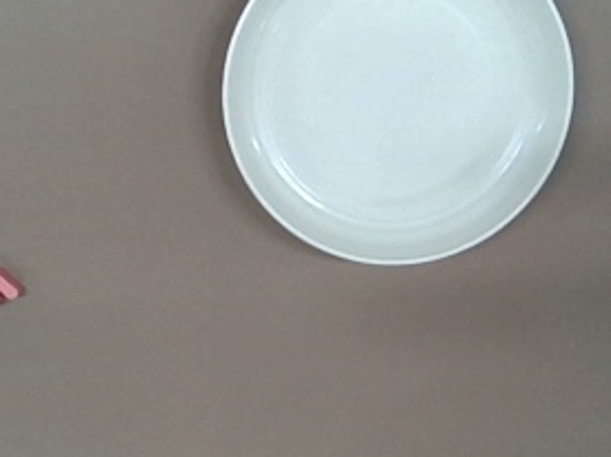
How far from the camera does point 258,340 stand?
0.55m

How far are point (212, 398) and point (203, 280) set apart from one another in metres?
0.08

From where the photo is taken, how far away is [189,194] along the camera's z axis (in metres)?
0.52

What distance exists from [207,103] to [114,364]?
18.3 centimetres

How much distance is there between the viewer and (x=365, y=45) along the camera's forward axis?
1.626 feet

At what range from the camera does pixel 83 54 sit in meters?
0.50

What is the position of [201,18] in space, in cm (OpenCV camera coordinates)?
(-6.0, -12.1, 49.4)

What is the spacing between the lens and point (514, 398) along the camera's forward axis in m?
0.57

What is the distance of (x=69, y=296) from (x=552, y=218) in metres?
0.30

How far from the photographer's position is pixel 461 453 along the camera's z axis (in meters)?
0.58

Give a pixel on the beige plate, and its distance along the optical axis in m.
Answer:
(396, 92), 0.504 m

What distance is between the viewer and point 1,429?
1.872 feet

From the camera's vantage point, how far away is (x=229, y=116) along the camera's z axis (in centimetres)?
48.9

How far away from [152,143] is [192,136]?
0.96 inches

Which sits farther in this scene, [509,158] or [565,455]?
[565,455]

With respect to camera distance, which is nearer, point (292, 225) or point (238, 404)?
point (292, 225)

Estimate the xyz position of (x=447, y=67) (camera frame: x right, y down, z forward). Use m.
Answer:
(0.082, -0.094, 0.500)

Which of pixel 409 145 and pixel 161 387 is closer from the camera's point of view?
pixel 409 145
